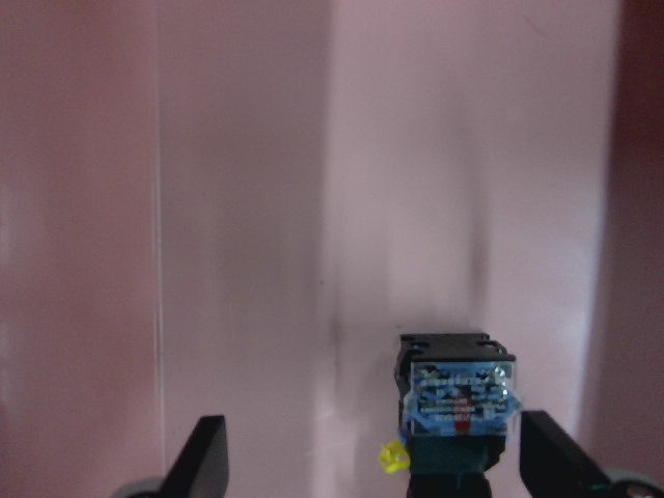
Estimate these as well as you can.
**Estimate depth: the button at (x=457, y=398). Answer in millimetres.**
145 mm

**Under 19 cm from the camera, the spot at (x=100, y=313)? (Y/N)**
Y

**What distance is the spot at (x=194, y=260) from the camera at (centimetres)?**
16.7 cm

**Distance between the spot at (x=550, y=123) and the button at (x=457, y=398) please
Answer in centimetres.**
9.5 cm

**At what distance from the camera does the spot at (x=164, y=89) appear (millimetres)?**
159 mm

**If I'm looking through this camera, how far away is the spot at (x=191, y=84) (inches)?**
6.3 in

